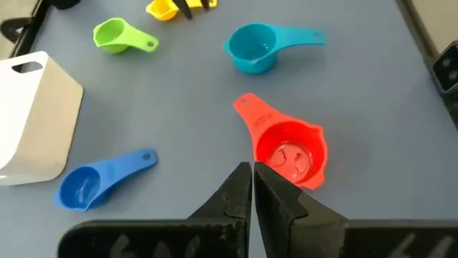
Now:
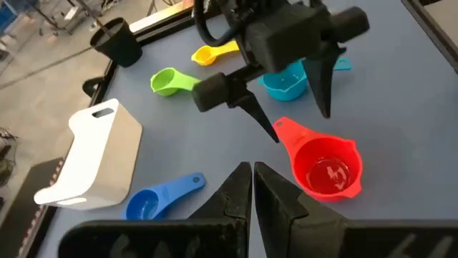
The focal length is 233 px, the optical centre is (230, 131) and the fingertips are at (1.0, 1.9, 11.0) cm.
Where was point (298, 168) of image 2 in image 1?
[260, 151]
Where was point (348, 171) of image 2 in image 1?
[312, 158]
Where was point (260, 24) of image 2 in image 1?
out of view
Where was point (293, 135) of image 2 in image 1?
[258, 114]
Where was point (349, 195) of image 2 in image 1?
[312, 186]
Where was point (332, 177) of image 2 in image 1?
[294, 163]
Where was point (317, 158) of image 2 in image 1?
[281, 142]
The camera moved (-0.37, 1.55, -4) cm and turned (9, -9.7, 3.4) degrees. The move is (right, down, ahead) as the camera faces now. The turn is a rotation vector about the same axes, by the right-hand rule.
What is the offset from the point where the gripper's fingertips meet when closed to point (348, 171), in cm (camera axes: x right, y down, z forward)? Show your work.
In image 1: (312, 158)
Lens distortion: small
With the camera's turn undone = (312, 158) rotated by (-9, 9.7, -3.4) degrees = (366, 193)
Parallax in y = 193 - 171 = 22 px
Pixels from centre = 193 - 131 = 62 px
Depth = (focal length * move down - pixels from centre * move ahead) / parallax = (233 * 1.55 - 62 * (-4)) / 22 = (361.15 - (-248)) / 22 = 609.15 / 22 = 27.7 cm
Right of the camera = (x - centre x) * depth / focal length = (348 - 230) * 27.7 / 233 = 14.0 cm
Down from the camera = (y - centre y) * depth / focal length = (171 - 131) * 27.7 / 233 = 4.8 cm
From the fingertips = (right, down, depth) - fingertips = (14.0, 4.8, 27.7) - (1.0, 1.9, 11.0) = (13.0, 2.9, 16.7) cm
Is that point where the fingertips would close? no
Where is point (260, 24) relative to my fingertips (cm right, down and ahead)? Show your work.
In image 1: out of view, so can't triangulate
Depth by eye: about 18.3 cm
Right of the camera = (x - centre x) * depth / focal length = (260 - 230) * 18.3 / 233 = 2.4 cm
Down from the camera = (y - centre y) * depth / focal length = (24 - 131) * 18.3 / 233 = -8.4 cm
From the fingertips = (right, down, depth) - fingertips = (2.4, -8.4, 18.3) - (1.0, 1.9, 11.0) = (1.4, -10.3, 7.3) cm
Is that point where the fingertips would close? no
